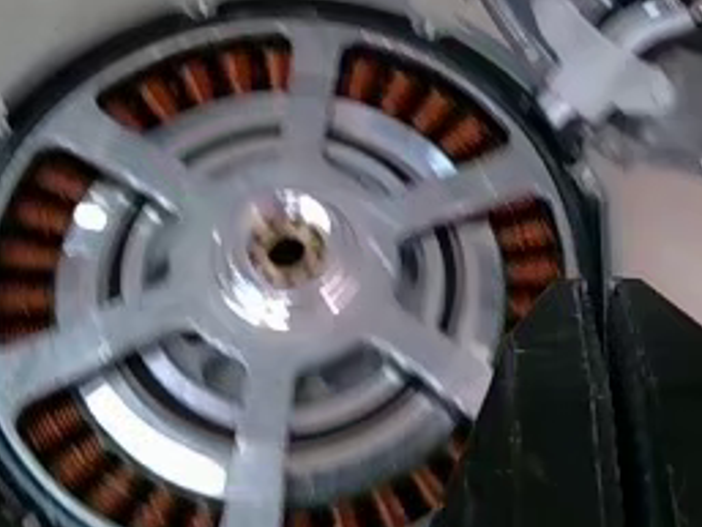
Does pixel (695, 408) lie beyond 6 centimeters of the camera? Yes
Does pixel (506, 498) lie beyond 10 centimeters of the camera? No
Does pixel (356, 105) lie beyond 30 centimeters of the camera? No
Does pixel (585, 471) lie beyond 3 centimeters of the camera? Yes
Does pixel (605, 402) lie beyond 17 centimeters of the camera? No
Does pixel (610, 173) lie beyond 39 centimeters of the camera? No
